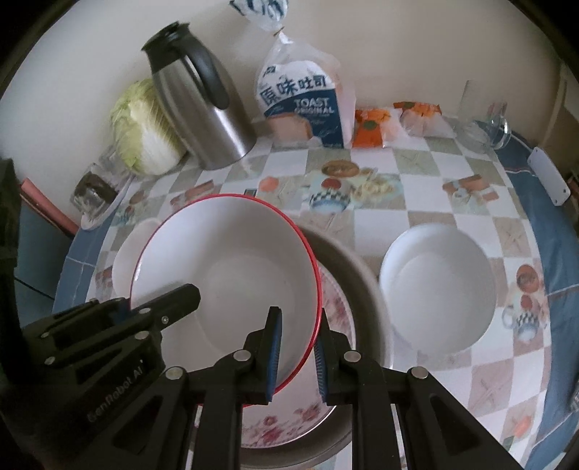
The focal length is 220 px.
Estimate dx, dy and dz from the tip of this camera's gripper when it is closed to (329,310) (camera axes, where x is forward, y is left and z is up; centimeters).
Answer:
(4.2, -2.8, -0.8)

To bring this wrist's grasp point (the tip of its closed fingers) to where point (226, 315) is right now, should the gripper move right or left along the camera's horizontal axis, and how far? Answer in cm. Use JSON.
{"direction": "left", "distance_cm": 4.9}

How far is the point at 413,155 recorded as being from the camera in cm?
27.8

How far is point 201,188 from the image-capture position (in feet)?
1.13

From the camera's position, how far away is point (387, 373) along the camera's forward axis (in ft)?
0.23

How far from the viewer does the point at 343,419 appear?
12.2 centimetres

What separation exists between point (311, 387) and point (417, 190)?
10.23 inches

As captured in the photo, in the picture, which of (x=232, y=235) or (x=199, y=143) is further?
(x=199, y=143)

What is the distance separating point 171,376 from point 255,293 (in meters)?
0.09

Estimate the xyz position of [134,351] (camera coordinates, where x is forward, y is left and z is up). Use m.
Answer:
(0.065, 0.063, -0.039)

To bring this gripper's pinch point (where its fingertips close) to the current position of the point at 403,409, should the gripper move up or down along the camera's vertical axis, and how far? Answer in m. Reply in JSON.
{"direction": "down", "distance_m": 0.020}

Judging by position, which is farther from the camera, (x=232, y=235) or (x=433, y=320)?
(x=433, y=320)

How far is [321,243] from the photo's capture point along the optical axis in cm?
18.4

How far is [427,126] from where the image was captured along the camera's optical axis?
271mm

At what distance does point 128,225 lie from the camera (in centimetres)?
36.3

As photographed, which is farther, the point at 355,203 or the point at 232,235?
the point at 355,203

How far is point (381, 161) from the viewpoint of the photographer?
0.28 m

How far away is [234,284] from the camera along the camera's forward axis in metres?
0.15

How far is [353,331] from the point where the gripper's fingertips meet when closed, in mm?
49

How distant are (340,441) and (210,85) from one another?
376mm

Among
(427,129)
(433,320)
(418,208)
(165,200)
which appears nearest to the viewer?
(433,320)

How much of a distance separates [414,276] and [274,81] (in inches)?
11.11

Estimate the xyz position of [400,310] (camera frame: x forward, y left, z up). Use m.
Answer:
(0.178, -0.096, -0.049)

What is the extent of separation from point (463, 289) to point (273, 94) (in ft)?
1.05

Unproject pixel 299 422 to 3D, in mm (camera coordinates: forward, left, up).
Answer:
(132, -5, -126)

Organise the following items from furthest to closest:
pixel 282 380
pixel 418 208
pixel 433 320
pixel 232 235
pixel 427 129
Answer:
pixel 427 129
pixel 418 208
pixel 433 320
pixel 232 235
pixel 282 380

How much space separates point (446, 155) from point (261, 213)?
328 millimetres
